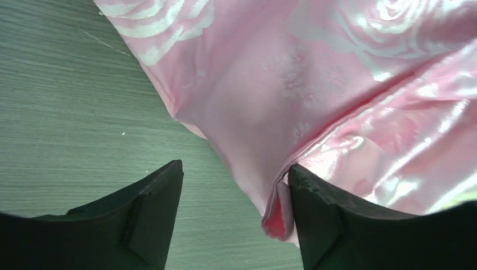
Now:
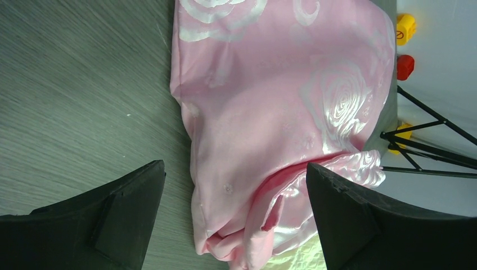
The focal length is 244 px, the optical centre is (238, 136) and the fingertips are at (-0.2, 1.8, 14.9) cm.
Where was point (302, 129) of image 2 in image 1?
[316, 71]
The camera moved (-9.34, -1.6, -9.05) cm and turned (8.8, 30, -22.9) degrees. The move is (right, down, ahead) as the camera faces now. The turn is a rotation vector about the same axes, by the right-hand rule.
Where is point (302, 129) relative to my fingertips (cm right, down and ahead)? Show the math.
In image 1: (316, 71)
Lens distortion: small
With the camera's turn undone = (316, 71) rotated by (-8.8, -30, 22.9) degrees = (198, 120)
Shift in x = 198 - 302 = -104 px
Pixels from centre = 198 - 238 = -40 px
Depth = (focal length * move right - pixels from centre * move ahead) / shift = (244 * (-9.34) - (-40) * (-9.05)) / (-104) = (-2278.96 - 362) / (-104) = -2640.96 / (-104) = 25.4 cm
Right of the camera = (x - centre x) * depth / focal length = (302 - 238) * 25.4 / 244 = 6.7 cm
Down from the camera = (y - centre y) * depth / focal length = (129 - 136) * 25.4 / 244 = -0.7 cm
From the fingertips = (right, down, depth) - fingertips = (6.7, -0.7, 25.4) - (-0.2, 1.8, 14.9) = (6.9, -2.5, 10.5) cm
Would closing now pinch that exact spot? no
